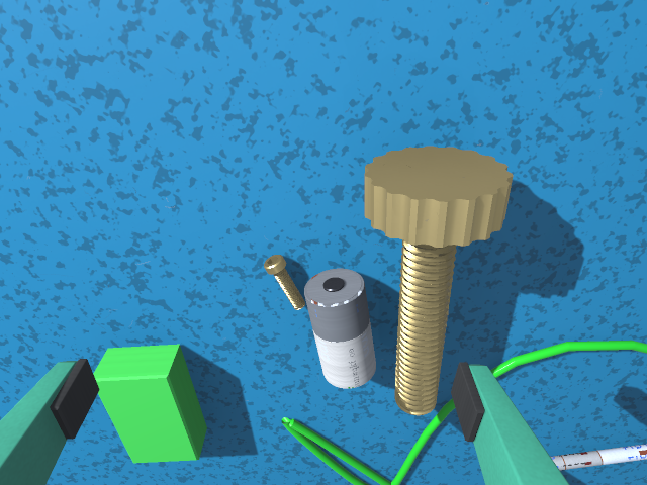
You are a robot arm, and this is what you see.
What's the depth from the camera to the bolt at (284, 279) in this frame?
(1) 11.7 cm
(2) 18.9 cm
(2) 18.9 cm
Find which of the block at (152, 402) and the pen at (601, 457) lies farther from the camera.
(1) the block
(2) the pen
(2) the pen
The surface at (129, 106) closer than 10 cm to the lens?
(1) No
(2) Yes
(1) No
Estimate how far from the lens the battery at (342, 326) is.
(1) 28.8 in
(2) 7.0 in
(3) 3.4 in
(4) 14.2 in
(2) 7.0 in
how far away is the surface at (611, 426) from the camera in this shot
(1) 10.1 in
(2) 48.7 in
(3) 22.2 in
(1) 10.1 in
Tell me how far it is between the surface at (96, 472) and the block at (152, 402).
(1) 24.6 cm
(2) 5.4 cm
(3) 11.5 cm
(3) 11.5 cm
